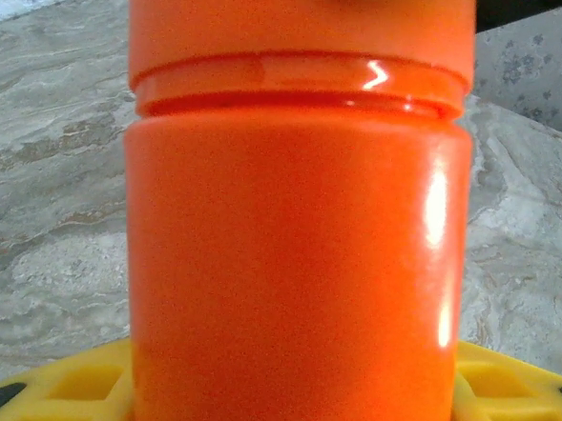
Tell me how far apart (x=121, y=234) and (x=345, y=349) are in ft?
0.943

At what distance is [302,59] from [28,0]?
607 mm

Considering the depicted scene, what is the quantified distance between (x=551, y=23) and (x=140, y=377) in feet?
2.157

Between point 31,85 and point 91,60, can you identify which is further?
point 91,60

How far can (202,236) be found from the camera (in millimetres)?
48

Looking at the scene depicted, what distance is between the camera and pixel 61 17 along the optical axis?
492mm

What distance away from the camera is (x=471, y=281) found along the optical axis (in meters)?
0.331

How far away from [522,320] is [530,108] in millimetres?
417

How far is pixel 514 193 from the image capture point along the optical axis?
0.421 meters

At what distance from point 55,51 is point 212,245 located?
510 mm

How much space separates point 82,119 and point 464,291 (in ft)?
1.308

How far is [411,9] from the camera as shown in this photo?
4.6cm

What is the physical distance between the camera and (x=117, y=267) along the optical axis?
0.283 metres

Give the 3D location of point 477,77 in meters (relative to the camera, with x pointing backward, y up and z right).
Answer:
(-0.584, 0.211, 0.311)

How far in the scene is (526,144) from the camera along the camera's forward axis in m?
0.491

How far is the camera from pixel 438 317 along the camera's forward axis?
53 mm

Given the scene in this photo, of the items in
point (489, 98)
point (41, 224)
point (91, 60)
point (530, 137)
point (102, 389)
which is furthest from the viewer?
point (489, 98)

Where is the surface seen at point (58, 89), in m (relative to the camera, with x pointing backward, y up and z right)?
(-0.400, 0.131, -0.240)

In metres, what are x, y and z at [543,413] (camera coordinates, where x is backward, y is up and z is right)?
(-0.056, -0.031, 0.040)

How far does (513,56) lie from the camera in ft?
1.797

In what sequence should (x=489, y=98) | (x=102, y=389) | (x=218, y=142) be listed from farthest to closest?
(x=489, y=98) > (x=102, y=389) > (x=218, y=142)

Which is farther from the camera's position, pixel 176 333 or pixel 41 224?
pixel 41 224

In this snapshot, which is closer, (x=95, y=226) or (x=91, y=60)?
(x=95, y=226)
